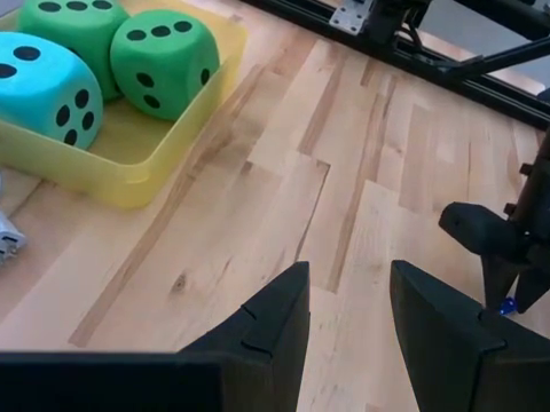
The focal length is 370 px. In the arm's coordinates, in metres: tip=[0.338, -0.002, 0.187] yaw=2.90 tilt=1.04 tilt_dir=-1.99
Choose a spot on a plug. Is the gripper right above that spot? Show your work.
Plug: at (4, 239)
Where the gripper would land: (254, 403)
Error right in the picture ≈ -0.192 m
Error up in the picture ≈ 0.093 m
Picture right, in the arm's axes = (cos(yaw), sin(yaw)) = (cos(2.90), sin(2.90)) = (-0.971, 0.239)
Picture up, in the arm's axes = (-sin(yaw), cos(yaw)) = (-0.239, -0.971)
Move = error right * picture right + error up * picture up = -0.192 * (-0.971, 0.239) + 0.093 * (-0.239, -0.971) = (0.164, -0.136) m
Target = tip + move = (0.338, -0.002) + (0.164, -0.136) = (0.502, -0.138) m
Distance to move = sqrt(0.164^2 + (-0.136)^2) = 0.213 m
Lined up (within 0.02 m)? 0.213 >= 0.02, so no
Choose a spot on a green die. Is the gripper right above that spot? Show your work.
Green die: at (164, 56)
Where the gripper would land: (254, 403)
Error right in the picture ≈ -0.120 m
Error up in the picture ≈ 0.258 m
Picture right, in the arm's axes = (cos(yaw), sin(yaw)) = (cos(2.90), sin(2.90)) = (-0.971, 0.239)
Picture up, in the arm's axes = (-sin(yaw), cos(yaw)) = (-0.239, -0.971)
Move = error right * picture right + error up * picture up = -0.120 * (-0.971, 0.239) + 0.258 * (-0.239, -0.971) = (0.055, -0.279) m
Target = tip + move = (0.338, -0.002) + (0.055, -0.279) = (0.393, -0.281) m
Distance to move = sqrt(0.055^2 + (-0.279)^2) = 0.284 m
Lined up (within 0.02 m)? 0.284 >= 0.02, so no
